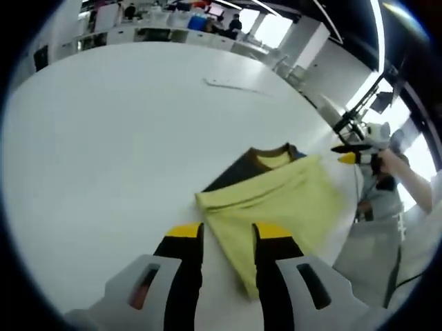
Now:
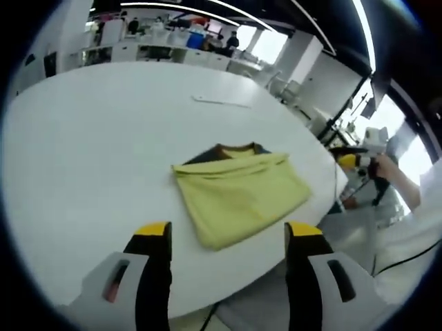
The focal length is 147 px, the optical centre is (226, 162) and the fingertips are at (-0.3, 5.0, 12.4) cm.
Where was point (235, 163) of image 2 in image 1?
[274, 177]
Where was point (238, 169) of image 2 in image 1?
[278, 188]
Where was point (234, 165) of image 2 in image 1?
[274, 180]
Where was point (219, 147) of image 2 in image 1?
[252, 152]
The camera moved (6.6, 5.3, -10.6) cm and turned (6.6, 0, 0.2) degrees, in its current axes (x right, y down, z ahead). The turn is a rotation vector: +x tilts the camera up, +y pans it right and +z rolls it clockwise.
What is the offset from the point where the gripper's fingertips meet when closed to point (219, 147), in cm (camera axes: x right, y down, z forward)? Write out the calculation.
Same point in image 1: (252, 152)
Lens distortion: small
Without the rotation = (252, 152) rotated by (-6.6, 0, -0.2) degrees = (252, 169)
Shift in x = 252 - 219 = 33 px
Pixels from centre = 252 - 226 = 26 px
Depth = (focal length * move right - pixels from centre * move ahead) / shift = (147 * 6.6 - 26 * (-10.6)) / 33 = (970.2 - (-275.6)) / 33 = 1245.8 / 33 = 37.8 cm
Right of the camera: about -2.0 cm
Down from the camera: about -3.9 cm
Offset = (right, down, depth) - fingertips = (-2.0, -3.9, 37.8) - (-0.3, 5.0, 12.4) = (-1.7, -8.9, 25.4) cm
Would the fingertips close on that exact spot? no
